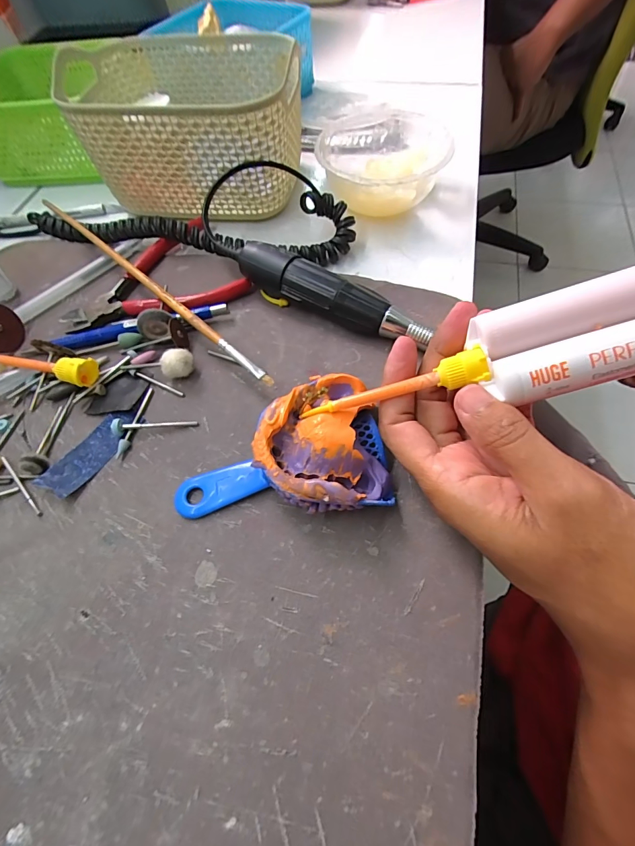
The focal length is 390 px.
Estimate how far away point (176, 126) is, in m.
0.267
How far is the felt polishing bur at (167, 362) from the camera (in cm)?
23.5
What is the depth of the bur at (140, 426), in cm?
22.0
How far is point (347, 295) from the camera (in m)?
0.237
